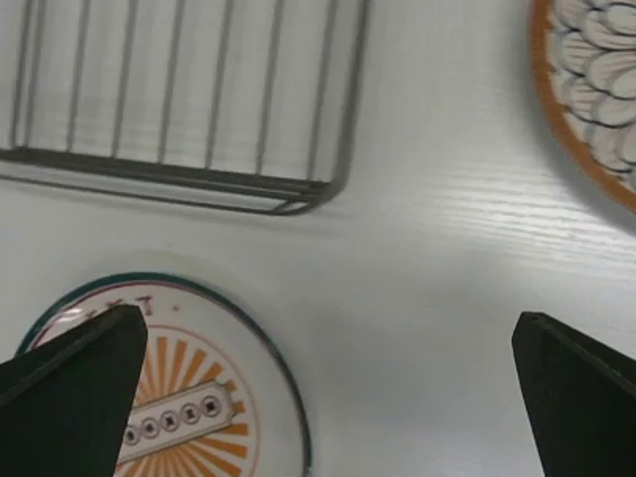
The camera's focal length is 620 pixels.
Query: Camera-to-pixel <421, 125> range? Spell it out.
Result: Thirty-four centimetres.
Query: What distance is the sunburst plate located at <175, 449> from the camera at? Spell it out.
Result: Thirty-seven centimetres.
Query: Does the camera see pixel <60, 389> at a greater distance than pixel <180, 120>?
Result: No.
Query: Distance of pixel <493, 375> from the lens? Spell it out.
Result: Thirty-three centimetres.
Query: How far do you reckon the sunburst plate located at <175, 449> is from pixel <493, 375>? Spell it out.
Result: Nineteen centimetres.
